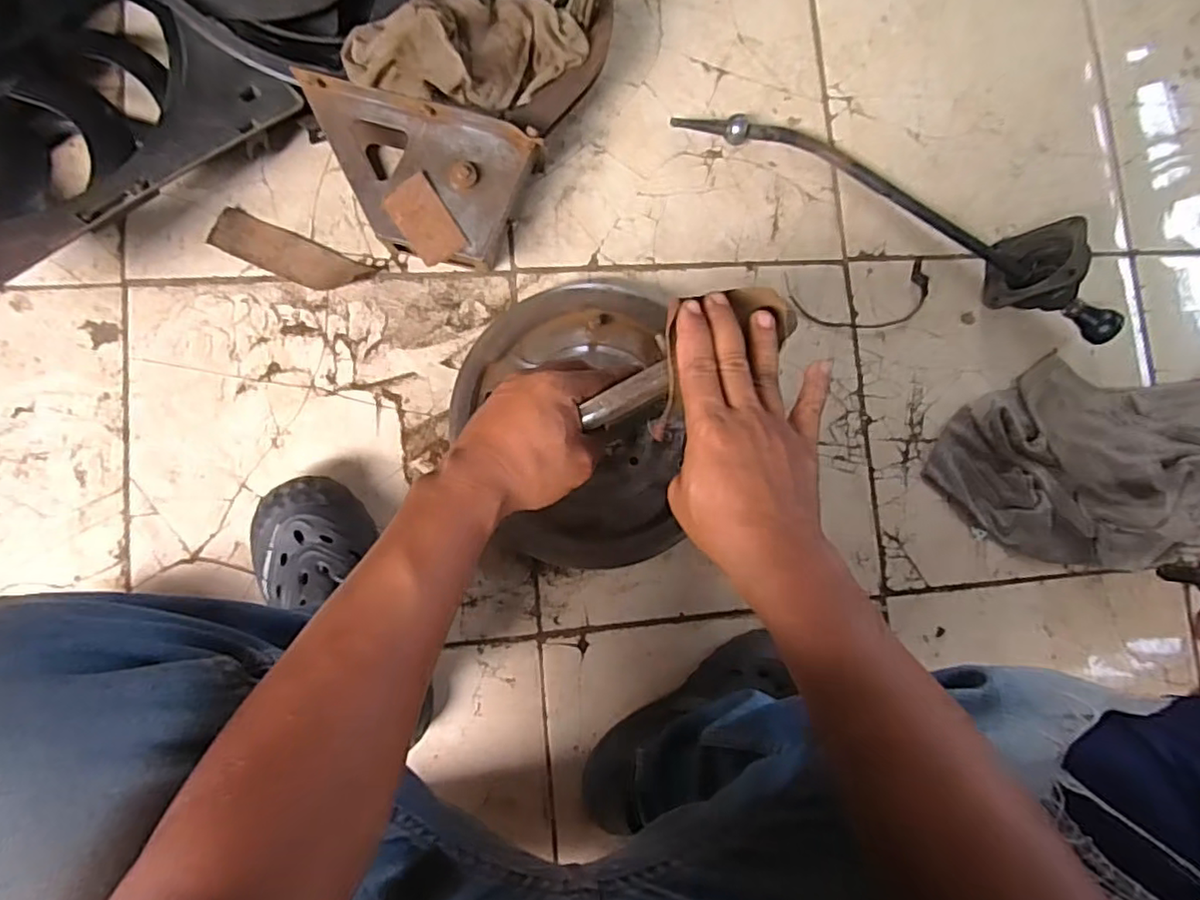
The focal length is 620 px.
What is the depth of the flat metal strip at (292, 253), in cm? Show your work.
Opposite edges: (219, 215), (366, 279)
Physical size ≈ 17.5 cm
Apparent size = sqrt((366 - 219)^2 + (279 - 215)^2) = 160 px
Depth = focal length * physical size / apparent size = 620 * 17.5 / 160 = 67.8 cm
